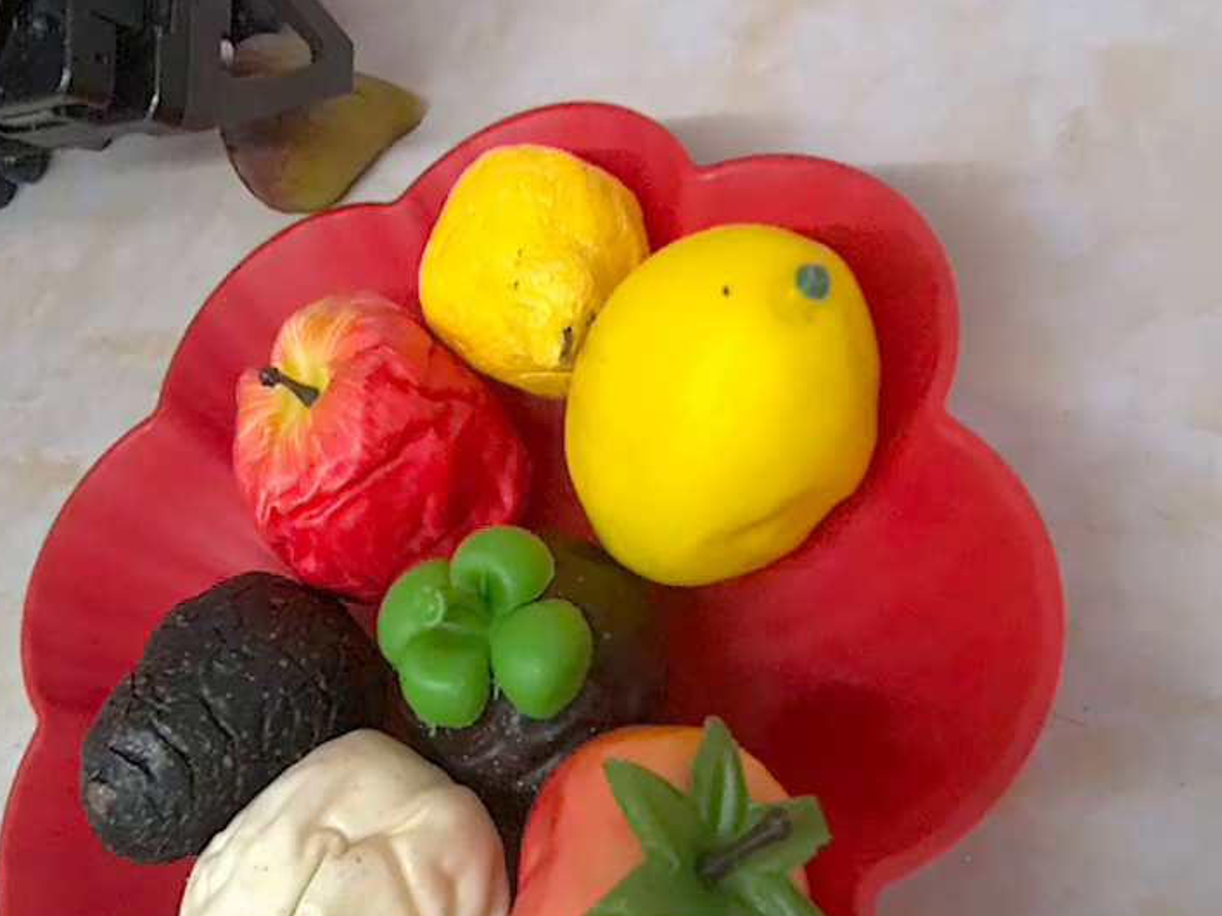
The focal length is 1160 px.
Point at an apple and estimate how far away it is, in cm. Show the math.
Location: (372, 439)
Edge pixels: (245, 503), (481, 373)
Span in the image = √((481 - 245)² + (503 - 373)²) = 269 px
True span ≈ 6.5 cm
Distance from the camera = focal length × true span / span in the image = 1160 × 6.5 / 269 = 28.0 cm
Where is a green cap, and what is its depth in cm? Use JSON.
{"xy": [488, 648], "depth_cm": 24.2}
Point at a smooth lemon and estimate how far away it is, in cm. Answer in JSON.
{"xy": [723, 407], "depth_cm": 21.9}
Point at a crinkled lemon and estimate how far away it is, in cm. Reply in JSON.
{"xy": [522, 263], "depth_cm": 26.9}
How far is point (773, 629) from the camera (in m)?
0.271
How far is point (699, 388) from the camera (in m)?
0.220
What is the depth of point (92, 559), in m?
0.330
